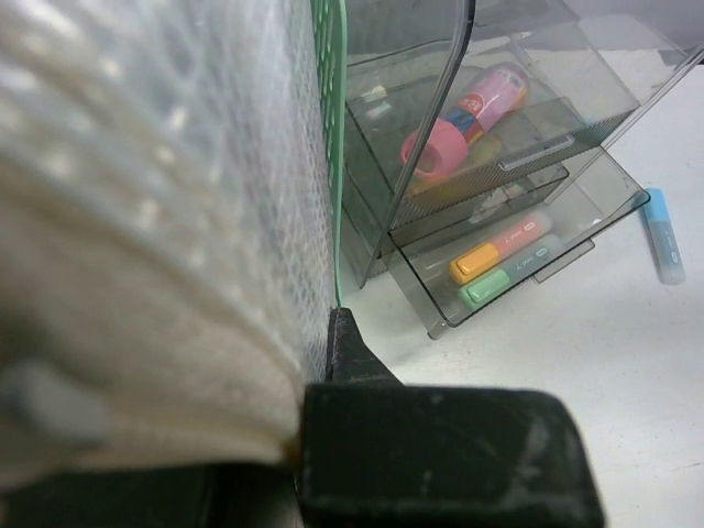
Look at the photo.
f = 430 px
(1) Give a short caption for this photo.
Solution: Stationery in clear plastic drawers
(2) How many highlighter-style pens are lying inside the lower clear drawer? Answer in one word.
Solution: Two
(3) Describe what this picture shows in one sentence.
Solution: A clear, smoky plastic drawer unit holding colourful stationery stands on a white surface, with a blurry whitish mesh material filling the left side and a dark gripper part at the bottom.
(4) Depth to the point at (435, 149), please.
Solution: Roughly 32.5 cm from the viewpoint.
